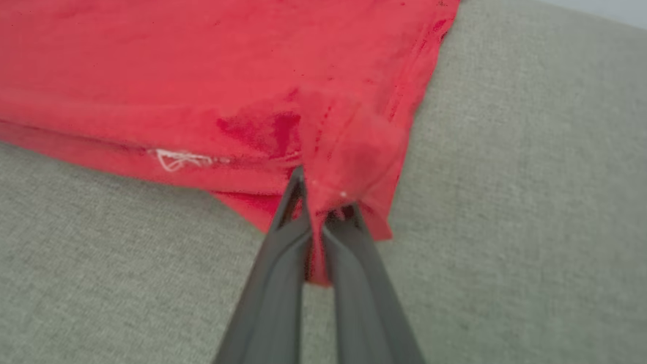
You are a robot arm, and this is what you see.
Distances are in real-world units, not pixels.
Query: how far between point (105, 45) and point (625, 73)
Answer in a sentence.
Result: A string stretched from point (105, 45) to point (625, 73) would measure 32.7cm.
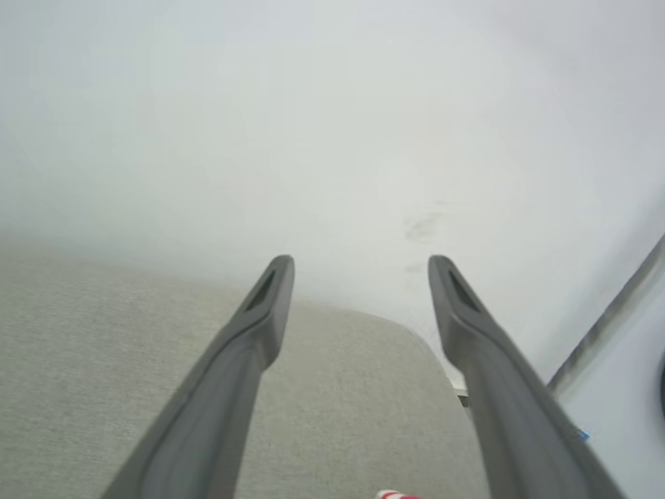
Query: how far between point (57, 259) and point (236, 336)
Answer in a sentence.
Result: A string stretched from point (57, 259) to point (236, 336) would measure 45.3cm.
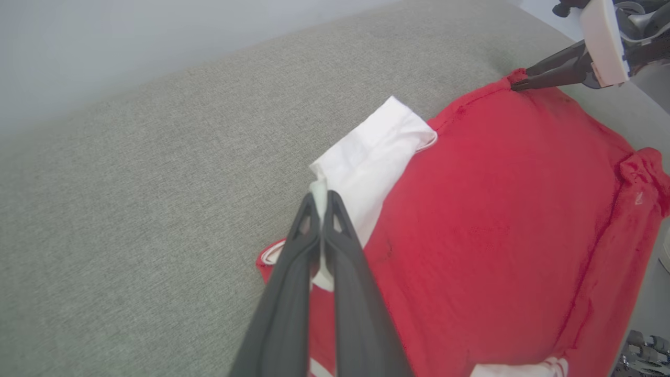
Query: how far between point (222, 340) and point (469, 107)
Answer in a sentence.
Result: A string stretched from point (222, 340) to point (469, 107) would measure 32.7cm.
